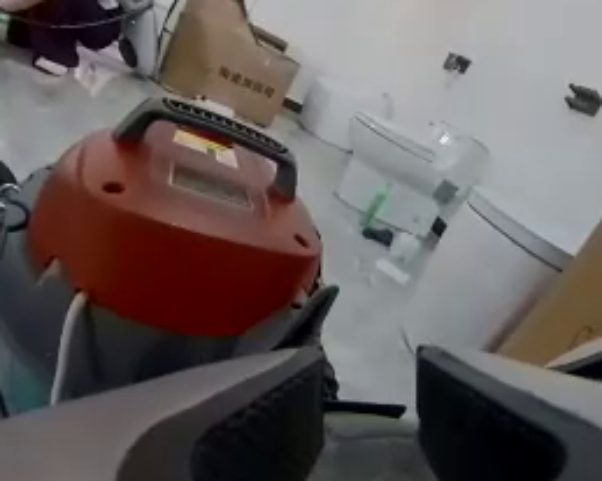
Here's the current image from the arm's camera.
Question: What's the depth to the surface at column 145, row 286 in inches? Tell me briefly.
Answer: Close to 7.6 inches.

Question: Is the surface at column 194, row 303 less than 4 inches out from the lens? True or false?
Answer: False.

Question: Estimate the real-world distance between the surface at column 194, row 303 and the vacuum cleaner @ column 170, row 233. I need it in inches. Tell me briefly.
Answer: approx 1.7 inches

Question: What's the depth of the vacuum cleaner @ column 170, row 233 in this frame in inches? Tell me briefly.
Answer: 7.3 inches.

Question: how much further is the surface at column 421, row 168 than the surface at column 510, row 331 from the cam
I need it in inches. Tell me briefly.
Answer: It's 33.0 inches farther away.

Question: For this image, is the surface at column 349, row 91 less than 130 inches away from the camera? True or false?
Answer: True.

